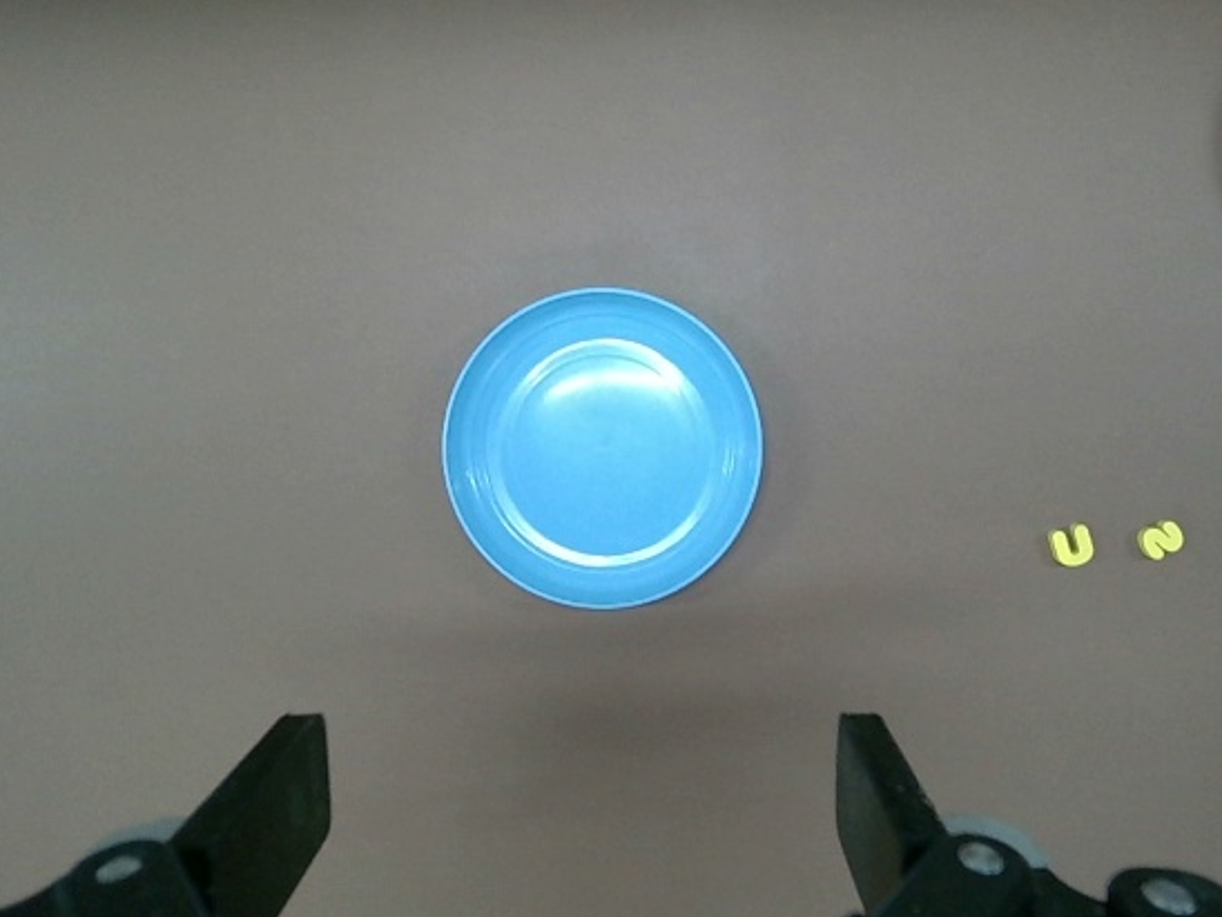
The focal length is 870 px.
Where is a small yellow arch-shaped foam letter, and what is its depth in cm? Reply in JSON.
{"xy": [1067, 552], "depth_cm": 54.2}
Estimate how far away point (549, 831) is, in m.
0.554
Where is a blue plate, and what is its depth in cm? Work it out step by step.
Pixel: (600, 418)
Opposite edges: (603, 288), (603, 607)
Apparent size = 607 − 288 = 319 px
Physical size ≈ 19.9 cm
Depth = focal length × physical size / apparent size = 870 × 19.9 / 319 = 54.3 cm
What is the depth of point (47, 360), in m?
0.572
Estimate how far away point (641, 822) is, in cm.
55.1
